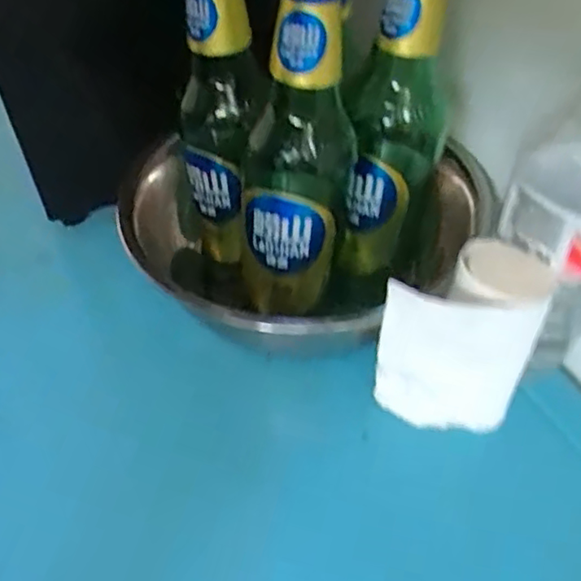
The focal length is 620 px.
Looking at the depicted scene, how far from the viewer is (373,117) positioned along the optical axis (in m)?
0.366

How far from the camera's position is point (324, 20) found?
0.990ft

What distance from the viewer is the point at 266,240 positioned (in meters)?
0.376

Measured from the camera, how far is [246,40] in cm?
36.0

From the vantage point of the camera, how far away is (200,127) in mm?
405

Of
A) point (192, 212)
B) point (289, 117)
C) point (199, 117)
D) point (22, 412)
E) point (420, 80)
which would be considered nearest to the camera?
point (289, 117)

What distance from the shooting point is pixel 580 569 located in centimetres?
37.2

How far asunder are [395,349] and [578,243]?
114mm

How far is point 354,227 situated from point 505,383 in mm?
136

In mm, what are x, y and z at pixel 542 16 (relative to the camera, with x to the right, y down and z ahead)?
(138, -150, 340)

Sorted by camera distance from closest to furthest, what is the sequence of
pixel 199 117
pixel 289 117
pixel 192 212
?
pixel 289 117 → pixel 199 117 → pixel 192 212

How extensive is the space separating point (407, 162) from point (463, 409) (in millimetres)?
176

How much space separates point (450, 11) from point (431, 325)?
177 mm

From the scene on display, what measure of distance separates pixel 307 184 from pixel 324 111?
5.6 centimetres

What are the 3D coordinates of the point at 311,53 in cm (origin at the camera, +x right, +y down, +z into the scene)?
(1.0, -11.6, 30.4)

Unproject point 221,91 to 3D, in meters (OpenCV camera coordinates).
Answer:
(-0.040, -0.117, 0.365)

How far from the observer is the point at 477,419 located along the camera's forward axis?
15.57 inches

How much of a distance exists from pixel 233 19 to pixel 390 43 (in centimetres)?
9.0

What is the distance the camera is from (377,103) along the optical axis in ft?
1.156

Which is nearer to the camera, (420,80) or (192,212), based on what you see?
(420,80)

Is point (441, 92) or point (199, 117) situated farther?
point (441, 92)

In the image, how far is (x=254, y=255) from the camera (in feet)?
1.281

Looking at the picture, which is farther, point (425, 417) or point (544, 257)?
point (425, 417)
